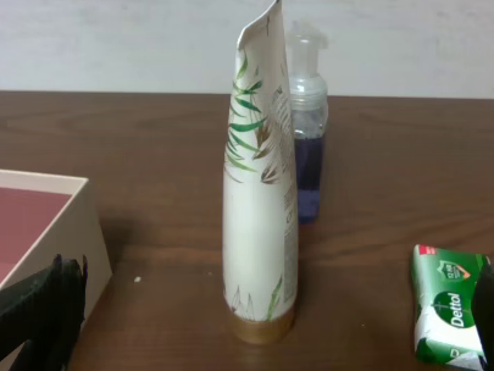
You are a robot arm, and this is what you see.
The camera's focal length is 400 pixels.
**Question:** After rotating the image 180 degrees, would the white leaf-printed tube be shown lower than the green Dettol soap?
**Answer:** Yes.

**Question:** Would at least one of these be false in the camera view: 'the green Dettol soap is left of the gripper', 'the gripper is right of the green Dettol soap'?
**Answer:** Yes.

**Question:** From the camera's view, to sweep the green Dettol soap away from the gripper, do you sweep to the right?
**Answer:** Yes.

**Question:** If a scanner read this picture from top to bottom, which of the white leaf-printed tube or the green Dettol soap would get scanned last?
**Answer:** The green Dettol soap.

